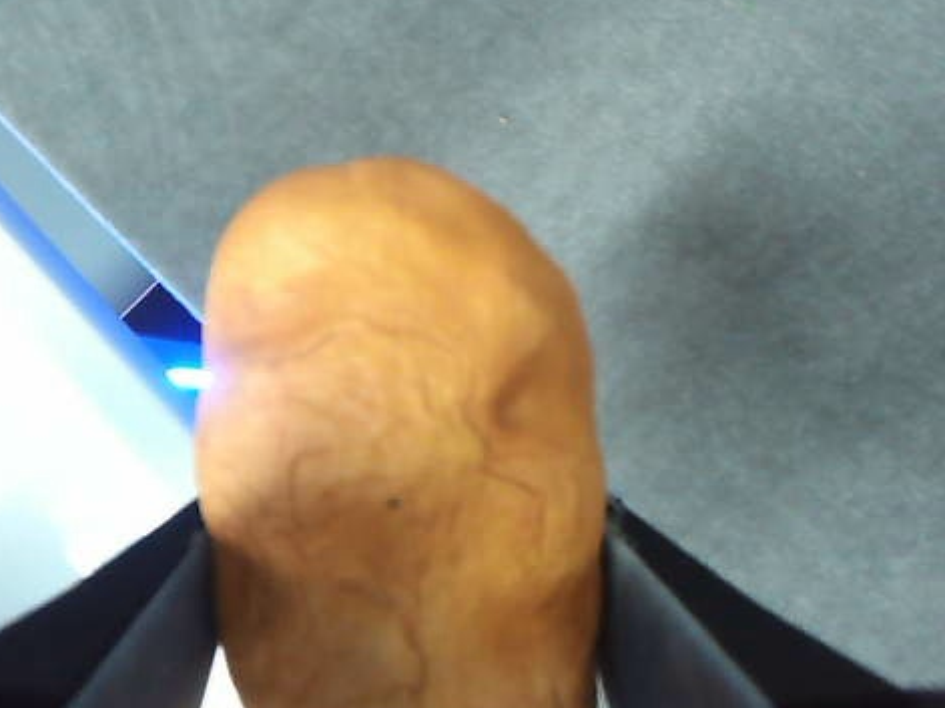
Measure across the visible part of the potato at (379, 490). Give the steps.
True span ≈ 4.9 cm
Edge pixels: (199, 490), (604, 490)
Span in pixels = 604 - 199 = 405 px
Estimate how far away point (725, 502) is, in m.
0.255
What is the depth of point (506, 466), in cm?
10.2
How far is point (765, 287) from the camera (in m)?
0.251
